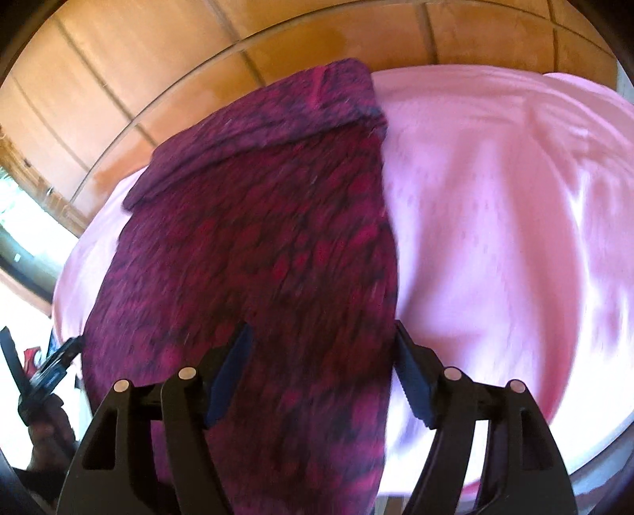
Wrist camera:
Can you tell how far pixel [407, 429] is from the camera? 8 cm
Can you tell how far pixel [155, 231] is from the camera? 23 cm
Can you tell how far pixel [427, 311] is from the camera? 10 cm
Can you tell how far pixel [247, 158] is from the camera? 21 cm
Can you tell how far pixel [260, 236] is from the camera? 16 cm
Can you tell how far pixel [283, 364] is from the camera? 11 cm
